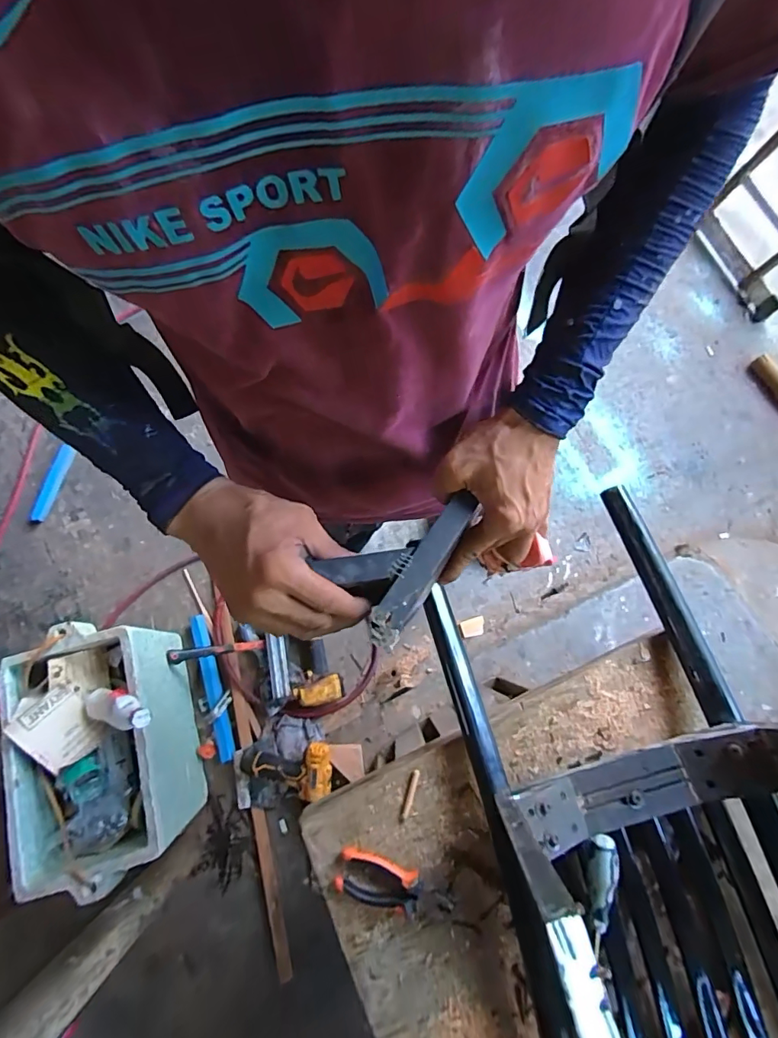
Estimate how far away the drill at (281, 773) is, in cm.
105.7
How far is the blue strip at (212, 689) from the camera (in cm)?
113.2
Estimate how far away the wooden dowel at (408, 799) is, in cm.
62.3
